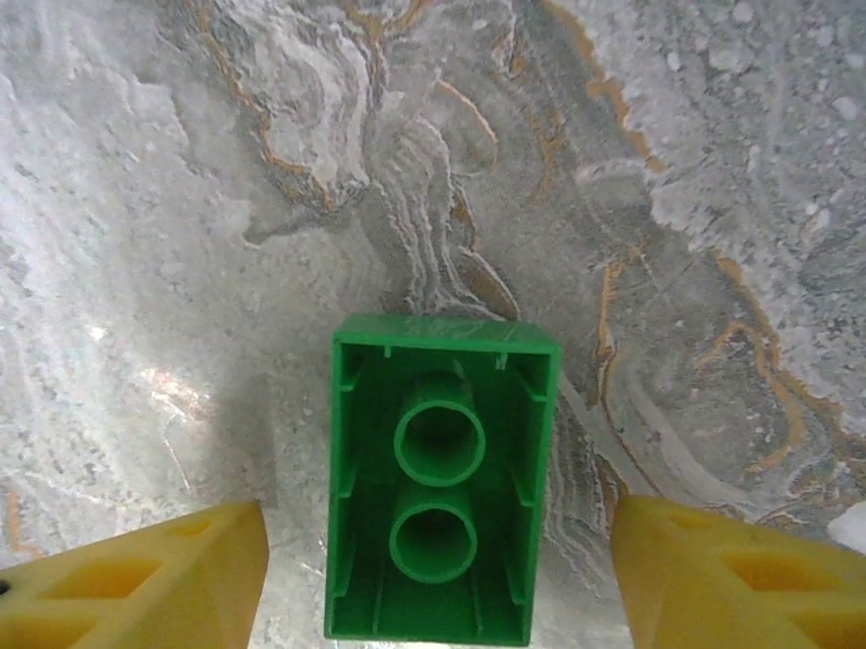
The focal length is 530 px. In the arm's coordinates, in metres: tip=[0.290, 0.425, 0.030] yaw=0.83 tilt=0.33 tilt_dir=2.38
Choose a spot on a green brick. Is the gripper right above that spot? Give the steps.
Green brick: at (425, 425)
Where the gripper would land: (440, 525)
Gap right in the picture ≈ -0.003 m
Gap up in the picture ≈ 0.018 m
Picture right, in the arm's axes = (cos(yaw), sin(yaw)) = (cos(0.83), sin(0.83)) = (0.675, 0.738)
Picture up, in the arm's axes = (-sin(yaw), cos(yaw)) = (-0.738, 0.675)
Move = gap right * picture right + gap up * picture up = -0.003 * (0.675, 0.738) + 0.018 * (-0.738, 0.675) = (-0.015, 0.010) m
Goal = tip + move = (0.290, 0.425) + (-0.015, 0.010) = (0.275, 0.435) m
Length of the move = sqrt((-0.015)^2 + 0.010^2) = 0.018 m
Lined up (within 0.02 m)? 0.018 < 0.02, so yes
